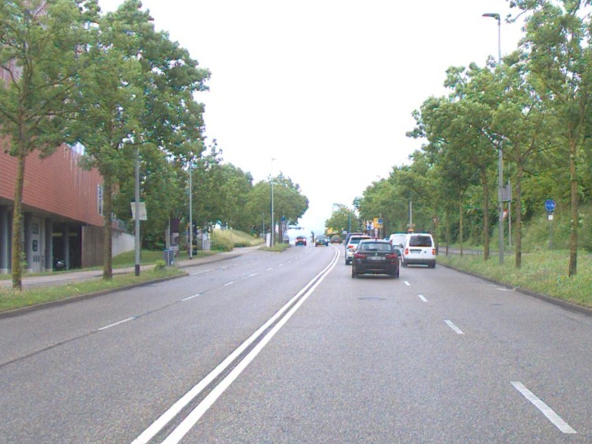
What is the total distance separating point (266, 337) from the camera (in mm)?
16407

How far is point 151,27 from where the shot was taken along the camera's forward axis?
122ft

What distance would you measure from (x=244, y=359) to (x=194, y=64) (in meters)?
27.0

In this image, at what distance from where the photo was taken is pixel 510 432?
27.6ft

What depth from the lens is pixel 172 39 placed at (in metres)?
38.4

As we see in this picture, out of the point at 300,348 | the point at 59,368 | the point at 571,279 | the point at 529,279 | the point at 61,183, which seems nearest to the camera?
the point at 59,368

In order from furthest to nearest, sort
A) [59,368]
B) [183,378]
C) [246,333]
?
[246,333]
[59,368]
[183,378]

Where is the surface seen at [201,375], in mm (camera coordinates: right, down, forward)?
(-1070, 1670, 11978)

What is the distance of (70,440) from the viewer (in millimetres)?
8330

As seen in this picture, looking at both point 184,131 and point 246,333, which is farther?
point 184,131

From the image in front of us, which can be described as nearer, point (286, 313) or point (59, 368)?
point (59, 368)

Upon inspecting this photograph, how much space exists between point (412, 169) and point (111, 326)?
188 feet

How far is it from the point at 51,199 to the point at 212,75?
33.5 metres

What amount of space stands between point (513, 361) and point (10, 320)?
44.0ft

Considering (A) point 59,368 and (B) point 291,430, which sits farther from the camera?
(A) point 59,368

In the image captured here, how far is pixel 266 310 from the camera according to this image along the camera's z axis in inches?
913

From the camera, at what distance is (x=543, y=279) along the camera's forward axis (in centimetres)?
3058

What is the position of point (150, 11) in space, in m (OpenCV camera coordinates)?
(-5.29, -7.32, 38.75)

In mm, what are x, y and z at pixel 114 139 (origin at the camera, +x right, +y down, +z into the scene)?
(-6301, -2756, 37156)

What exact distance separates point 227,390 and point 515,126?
30045 millimetres

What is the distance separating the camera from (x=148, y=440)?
8.06 m

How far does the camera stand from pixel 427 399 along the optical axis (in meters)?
10.1

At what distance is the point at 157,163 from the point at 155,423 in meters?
67.8
